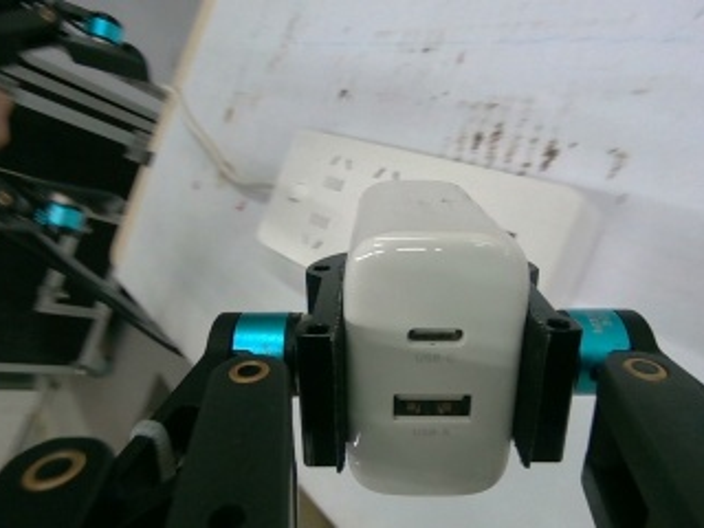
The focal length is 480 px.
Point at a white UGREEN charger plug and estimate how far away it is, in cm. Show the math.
Location: (436, 273)
Edges: (348, 337), (520, 337)
Apparent span = 520 - 348 = 172 px
Actual span: about 3.0 cm
Depth = focal length * actual span / apparent span = 480 * 3.0 / 172 = 8.4 cm
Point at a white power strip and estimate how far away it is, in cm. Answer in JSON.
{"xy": [333, 166], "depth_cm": 30.5}
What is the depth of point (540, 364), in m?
0.08
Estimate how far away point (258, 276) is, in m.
0.38
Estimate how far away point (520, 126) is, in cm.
25.5
